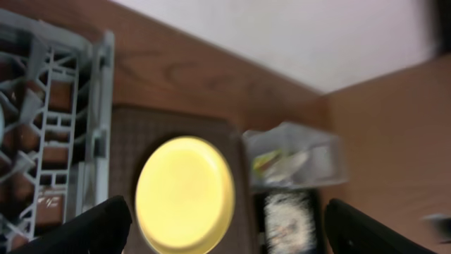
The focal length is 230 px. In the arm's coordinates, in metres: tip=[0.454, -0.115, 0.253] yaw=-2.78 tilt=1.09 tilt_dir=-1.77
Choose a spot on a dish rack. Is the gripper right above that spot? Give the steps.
Dish rack: at (57, 67)
Where the gripper would land: (67, 214)
Offset right in the picture ~ -0.053 m
Offset up in the picture ~ 0.168 m
Picture right, in the arm's axes = (cos(yaw), sin(yaw)) = (cos(-2.78), sin(-2.78)) = (-0.935, -0.354)
Picture up, in the arm's axes = (-sin(yaw), cos(yaw)) = (0.354, -0.935)
Move = offset right * picture right + offset up * picture up = -0.053 * (-0.935, -0.354) + 0.168 * (0.354, -0.935) = (0.109, -0.138) m
Target = tip + move = (0.454, -0.115) + (0.109, -0.138) = (0.563, -0.253) m
Length of the move = sqrt(0.109**2 + (-0.138)**2) = 0.176 m
Lined up (within 0.02 m)? 0.176 >= 0.02, so no
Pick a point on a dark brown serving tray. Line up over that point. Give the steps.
Dark brown serving tray: at (144, 127)
Where the gripper would land: (67, 214)
Offset right in the picture ~ 0.076 m
Offset up in the picture ~ 0.131 m
Picture right, in the arm's axes = (cos(yaw), sin(yaw)) = (cos(-2.78), sin(-2.78)) = (-0.935, -0.354)
Picture up, in the arm's axes = (-sin(yaw), cos(yaw)) = (0.354, -0.935)
Move = offset right * picture right + offset up * picture up = 0.076 * (-0.935, -0.354) + 0.131 * (0.354, -0.935) = (-0.025, -0.149) m
Target = tip + move = (0.454, -0.115) + (-0.025, -0.149) = (0.429, -0.264) m
Length of the move = sqrt((-0.025)**2 + (-0.149)**2) = 0.151 m
Lined up before the move (within 0.02 m)? 0.151 >= 0.02, so no
